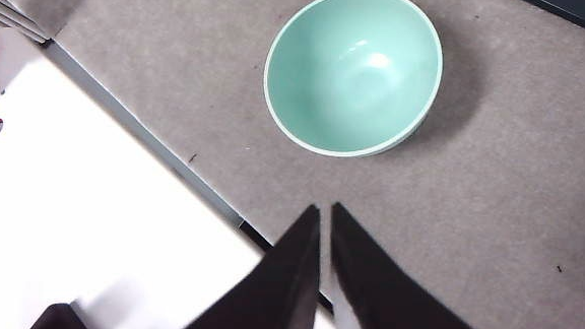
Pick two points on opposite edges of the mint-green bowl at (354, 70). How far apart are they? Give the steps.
True size ≈ 12.3 cm
Edge pixels: (264, 72), (442, 72)
Apparent size = 442 - 264 = 178 px
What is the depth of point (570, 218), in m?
0.285
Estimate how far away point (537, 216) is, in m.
0.291
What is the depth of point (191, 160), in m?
0.378
